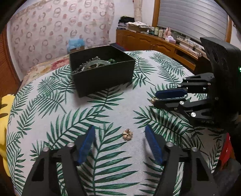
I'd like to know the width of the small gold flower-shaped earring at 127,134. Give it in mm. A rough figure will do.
Somewhere near 16 millimetres.

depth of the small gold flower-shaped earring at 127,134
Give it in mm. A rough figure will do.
Around 130 millimetres.

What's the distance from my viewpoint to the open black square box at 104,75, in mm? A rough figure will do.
That's 165 millimetres.

